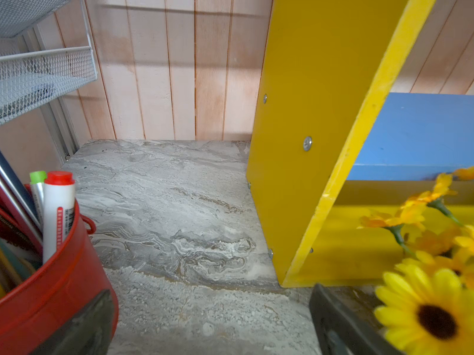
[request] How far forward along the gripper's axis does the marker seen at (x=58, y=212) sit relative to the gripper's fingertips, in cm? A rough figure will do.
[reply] 4 cm
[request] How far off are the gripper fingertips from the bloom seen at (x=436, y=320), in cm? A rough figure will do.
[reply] 9 cm
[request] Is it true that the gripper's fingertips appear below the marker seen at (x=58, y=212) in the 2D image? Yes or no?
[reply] yes
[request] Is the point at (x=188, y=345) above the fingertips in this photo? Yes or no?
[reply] no
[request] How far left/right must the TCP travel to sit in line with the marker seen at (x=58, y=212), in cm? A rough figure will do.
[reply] left 9 cm
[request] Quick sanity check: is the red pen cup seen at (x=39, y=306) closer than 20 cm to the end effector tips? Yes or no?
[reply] yes
